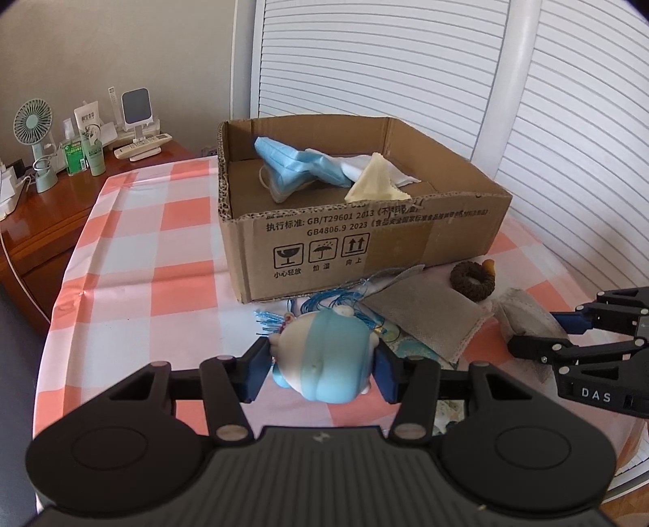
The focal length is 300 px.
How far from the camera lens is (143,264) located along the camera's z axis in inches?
9.56

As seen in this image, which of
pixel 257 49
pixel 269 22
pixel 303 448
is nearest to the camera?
pixel 303 448

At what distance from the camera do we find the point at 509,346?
7.72 inches

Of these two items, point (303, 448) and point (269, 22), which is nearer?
point (303, 448)

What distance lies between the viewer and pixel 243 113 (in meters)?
0.915

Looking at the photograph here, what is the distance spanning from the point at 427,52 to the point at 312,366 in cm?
59.2

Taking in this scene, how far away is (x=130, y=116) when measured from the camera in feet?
1.624

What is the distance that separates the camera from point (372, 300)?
0.745 ft

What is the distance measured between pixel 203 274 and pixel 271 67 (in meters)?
0.807

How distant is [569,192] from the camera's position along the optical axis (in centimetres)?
34.0

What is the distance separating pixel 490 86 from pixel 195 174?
50.0 cm

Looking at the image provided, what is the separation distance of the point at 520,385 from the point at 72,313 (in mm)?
293

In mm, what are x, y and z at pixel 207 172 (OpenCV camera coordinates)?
(-153, -135, 375)

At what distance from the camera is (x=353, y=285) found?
24.3cm

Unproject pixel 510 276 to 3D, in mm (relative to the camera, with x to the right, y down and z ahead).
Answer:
(202, 4, 276)

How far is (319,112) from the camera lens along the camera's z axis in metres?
0.710

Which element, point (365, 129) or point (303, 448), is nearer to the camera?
point (303, 448)

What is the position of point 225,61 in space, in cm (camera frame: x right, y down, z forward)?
(-30.3, -67.2, 75.7)

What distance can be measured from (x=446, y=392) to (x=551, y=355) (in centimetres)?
12.5

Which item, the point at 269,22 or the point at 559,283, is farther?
the point at 269,22

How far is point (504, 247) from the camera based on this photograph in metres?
0.312

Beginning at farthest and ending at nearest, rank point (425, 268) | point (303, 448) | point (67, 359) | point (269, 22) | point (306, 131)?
1. point (269, 22)
2. point (306, 131)
3. point (425, 268)
4. point (67, 359)
5. point (303, 448)

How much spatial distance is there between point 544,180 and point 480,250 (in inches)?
9.81
